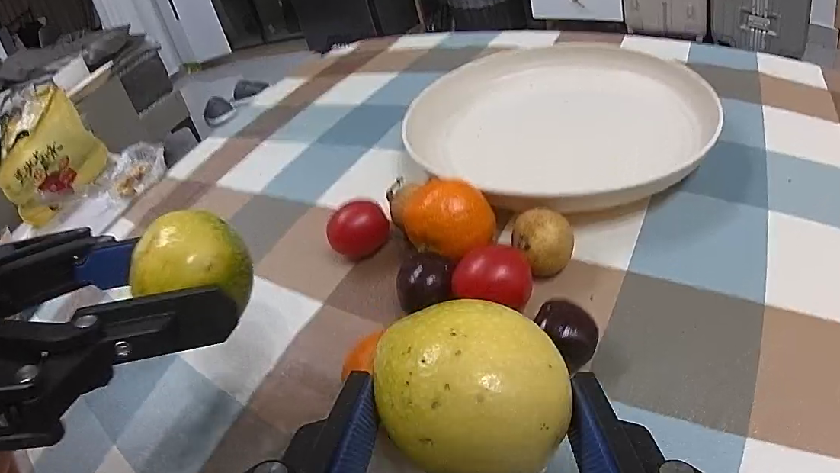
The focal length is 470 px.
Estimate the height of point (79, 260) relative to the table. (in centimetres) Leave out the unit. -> 8.8
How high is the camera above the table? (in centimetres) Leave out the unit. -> 15.6
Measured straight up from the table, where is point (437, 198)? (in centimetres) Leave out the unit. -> 3.9
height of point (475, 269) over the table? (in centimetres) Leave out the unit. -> 2.8
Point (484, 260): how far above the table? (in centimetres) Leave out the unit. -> 3.0
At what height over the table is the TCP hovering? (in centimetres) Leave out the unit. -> 3.9
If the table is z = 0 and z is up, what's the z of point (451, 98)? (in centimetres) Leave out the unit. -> 1.5
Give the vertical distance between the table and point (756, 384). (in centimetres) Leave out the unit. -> 0.0
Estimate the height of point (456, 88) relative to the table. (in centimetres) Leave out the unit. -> 1.9
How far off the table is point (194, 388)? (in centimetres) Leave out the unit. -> 0.0
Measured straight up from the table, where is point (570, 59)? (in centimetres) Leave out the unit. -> 1.8
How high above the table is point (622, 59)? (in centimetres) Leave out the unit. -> 2.1
